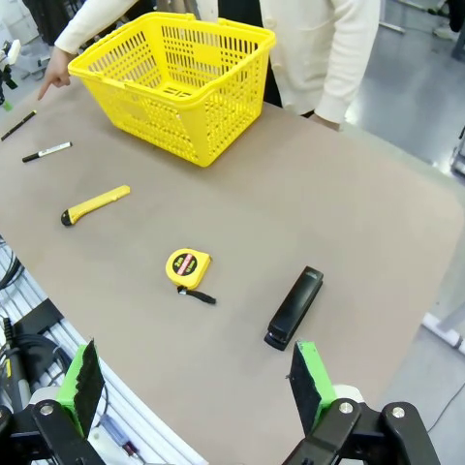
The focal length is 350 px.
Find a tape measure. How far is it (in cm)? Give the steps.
Position in the image: (188, 263)
Endpoints: (186, 248), (191, 295)
Span in pixels = √((191 - 186)² + (295 - 248)²) = 47 px
Physical span ≈ 7.4 cm
Distance = focal length · physical span / span in pixels = 350 · 7.4 / 47 = 55.1 cm
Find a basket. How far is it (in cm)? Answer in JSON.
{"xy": [175, 79], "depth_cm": 79.4}
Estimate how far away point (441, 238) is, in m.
0.482
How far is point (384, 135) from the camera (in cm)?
178.0
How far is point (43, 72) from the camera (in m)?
2.937
